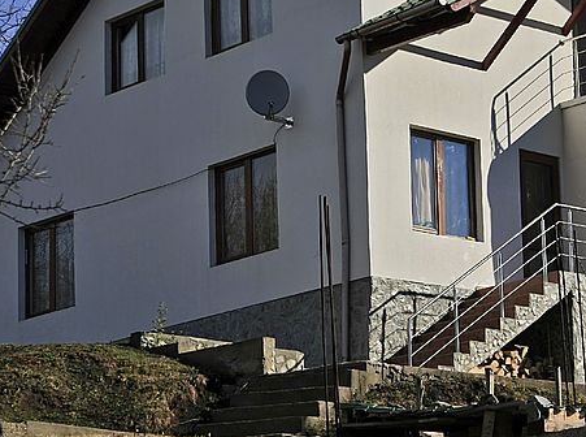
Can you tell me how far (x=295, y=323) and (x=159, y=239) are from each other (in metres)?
3.47

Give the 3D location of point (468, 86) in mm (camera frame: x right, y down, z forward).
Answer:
(2389, -1798, 23739)

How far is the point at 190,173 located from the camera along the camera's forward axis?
82.3 ft

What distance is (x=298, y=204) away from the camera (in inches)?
911

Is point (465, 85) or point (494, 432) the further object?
point (465, 85)

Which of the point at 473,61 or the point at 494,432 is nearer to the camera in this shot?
the point at 494,432

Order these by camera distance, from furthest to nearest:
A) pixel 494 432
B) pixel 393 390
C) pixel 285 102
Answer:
pixel 285 102 → pixel 393 390 → pixel 494 432

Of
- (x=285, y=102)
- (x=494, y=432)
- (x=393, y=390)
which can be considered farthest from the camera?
(x=285, y=102)

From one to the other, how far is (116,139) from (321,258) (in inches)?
243

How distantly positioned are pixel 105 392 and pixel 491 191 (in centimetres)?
642

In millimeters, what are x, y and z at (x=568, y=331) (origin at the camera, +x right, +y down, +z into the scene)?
(3526, 1442, 22291)

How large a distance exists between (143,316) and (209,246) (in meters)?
1.72

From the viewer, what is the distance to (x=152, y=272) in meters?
25.5

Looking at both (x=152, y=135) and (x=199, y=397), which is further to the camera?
(x=152, y=135)

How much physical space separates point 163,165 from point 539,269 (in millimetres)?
5813

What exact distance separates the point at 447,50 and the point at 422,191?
6.64 ft

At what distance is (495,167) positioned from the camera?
23743mm

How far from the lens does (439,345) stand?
2155 cm

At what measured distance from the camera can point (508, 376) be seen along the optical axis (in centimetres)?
2048

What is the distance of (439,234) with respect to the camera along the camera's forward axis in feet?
75.3

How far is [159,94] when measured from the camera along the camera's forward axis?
85.3ft

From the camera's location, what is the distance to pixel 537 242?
79.3ft

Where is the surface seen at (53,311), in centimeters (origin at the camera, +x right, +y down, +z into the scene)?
(-369, 143, 2734)
